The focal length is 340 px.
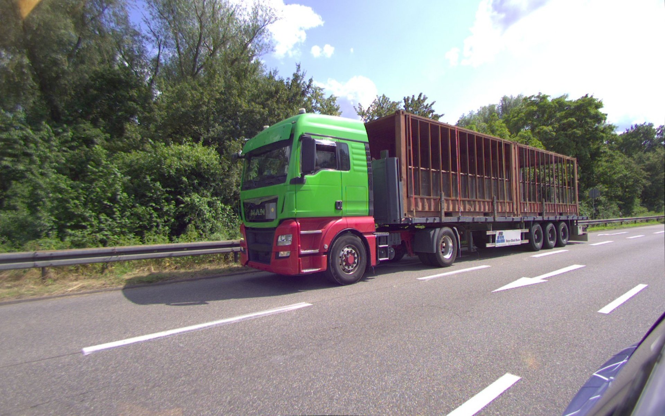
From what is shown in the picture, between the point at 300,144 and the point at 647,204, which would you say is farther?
the point at 647,204

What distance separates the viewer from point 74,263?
278 inches

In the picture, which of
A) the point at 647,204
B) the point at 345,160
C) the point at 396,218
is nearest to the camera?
the point at 345,160

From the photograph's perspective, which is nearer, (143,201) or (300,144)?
(300,144)

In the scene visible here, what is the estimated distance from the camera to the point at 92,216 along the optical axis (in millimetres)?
10531

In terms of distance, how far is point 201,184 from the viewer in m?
13.1

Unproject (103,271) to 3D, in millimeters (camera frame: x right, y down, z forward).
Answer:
(-5148, 1482, 7878)

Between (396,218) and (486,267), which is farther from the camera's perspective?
(486,267)

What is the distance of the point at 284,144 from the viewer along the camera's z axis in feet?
23.6

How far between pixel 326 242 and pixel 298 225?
73cm

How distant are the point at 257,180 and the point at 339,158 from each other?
1.97 meters

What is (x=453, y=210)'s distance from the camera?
9706 mm

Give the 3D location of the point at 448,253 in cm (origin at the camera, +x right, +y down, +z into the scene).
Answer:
(336, 134, 959)

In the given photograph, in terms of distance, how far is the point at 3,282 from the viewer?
6.95 metres

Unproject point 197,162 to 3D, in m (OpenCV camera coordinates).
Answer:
(-4.84, -1.49, 12.72)

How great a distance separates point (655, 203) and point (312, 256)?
63.5m

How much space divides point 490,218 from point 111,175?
40.9 feet

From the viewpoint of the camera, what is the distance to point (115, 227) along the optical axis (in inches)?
409

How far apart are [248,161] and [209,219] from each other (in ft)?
16.6

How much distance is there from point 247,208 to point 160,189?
5.56m

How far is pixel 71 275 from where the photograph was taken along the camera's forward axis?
757cm

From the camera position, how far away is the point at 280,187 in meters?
6.77

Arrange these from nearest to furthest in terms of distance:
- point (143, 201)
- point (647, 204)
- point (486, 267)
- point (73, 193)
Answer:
point (486, 267) < point (73, 193) < point (143, 201) < point (647, 204)
